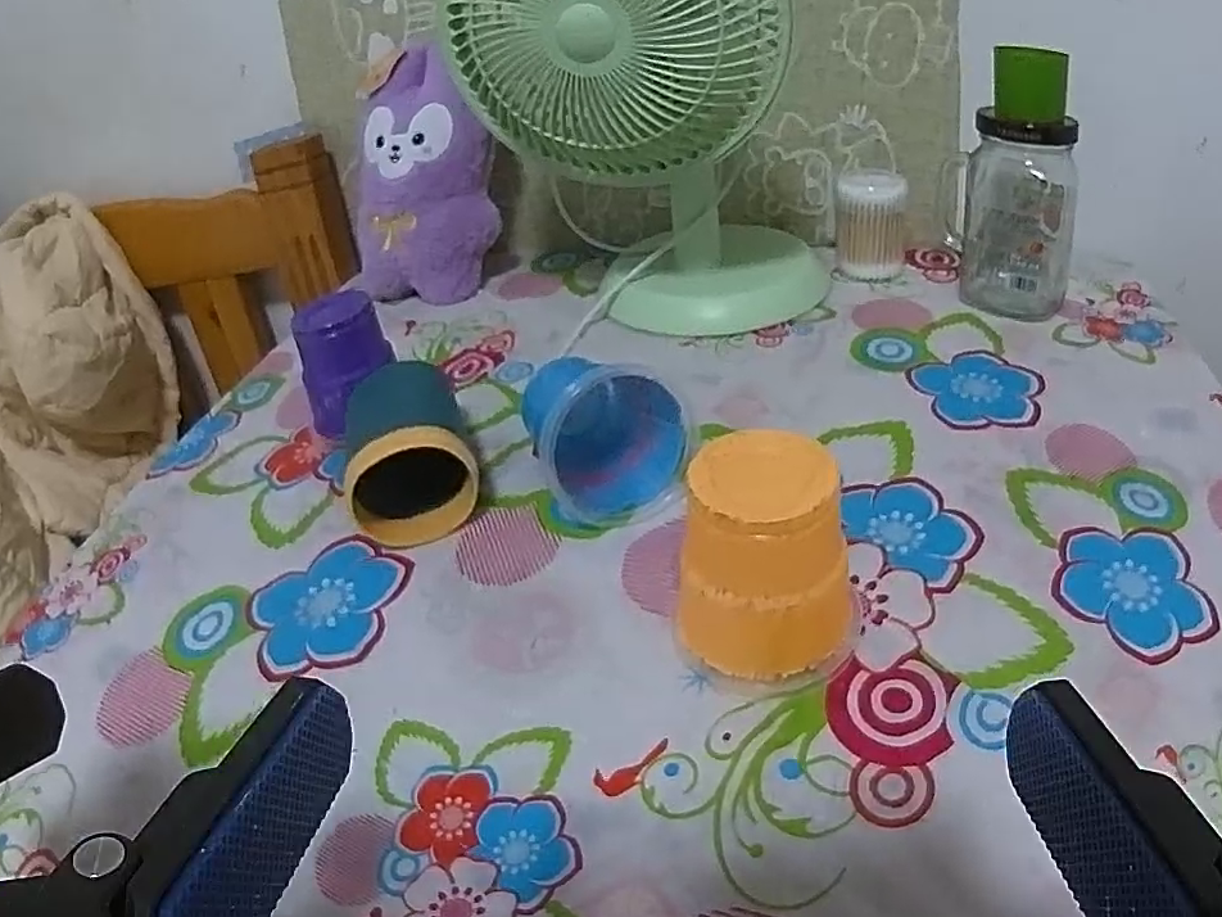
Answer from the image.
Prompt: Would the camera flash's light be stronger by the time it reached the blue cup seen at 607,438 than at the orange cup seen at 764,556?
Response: No

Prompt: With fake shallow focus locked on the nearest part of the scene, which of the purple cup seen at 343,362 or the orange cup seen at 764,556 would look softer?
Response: The purple cup

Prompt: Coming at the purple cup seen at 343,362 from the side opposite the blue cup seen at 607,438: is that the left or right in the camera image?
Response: Left

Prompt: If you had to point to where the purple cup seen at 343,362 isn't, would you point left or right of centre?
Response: Right

